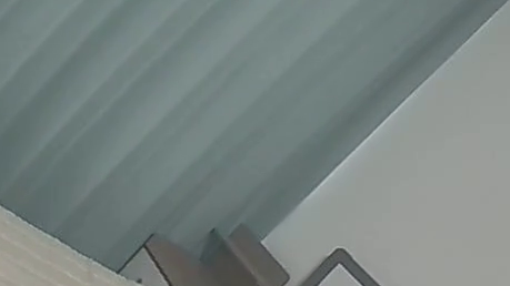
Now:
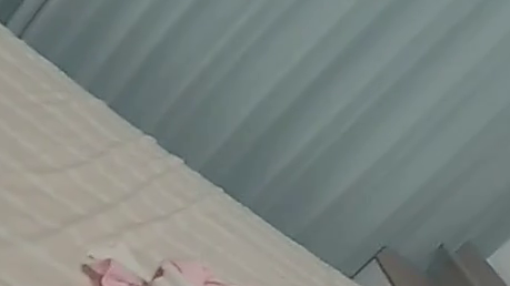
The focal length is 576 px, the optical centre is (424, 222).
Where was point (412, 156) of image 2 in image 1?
[176, 138]
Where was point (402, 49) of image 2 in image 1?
[161, 25]
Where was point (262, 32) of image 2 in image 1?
[9, 8]
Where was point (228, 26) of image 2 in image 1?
out of view
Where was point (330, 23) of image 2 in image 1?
out of view
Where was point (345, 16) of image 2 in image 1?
out of view
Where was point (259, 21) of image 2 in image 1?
out of view
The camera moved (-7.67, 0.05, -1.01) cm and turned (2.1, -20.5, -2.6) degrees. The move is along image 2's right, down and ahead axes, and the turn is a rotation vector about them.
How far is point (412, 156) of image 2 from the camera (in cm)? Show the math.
Match in image 1: (176, 138)
Lens distortion: too large to triangulate
Depth: about 183.1 cm
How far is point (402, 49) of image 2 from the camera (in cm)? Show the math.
Match in image 1: (161, 25)
Lens distortion: too large to triangulate
Depth: about 160.3 cm
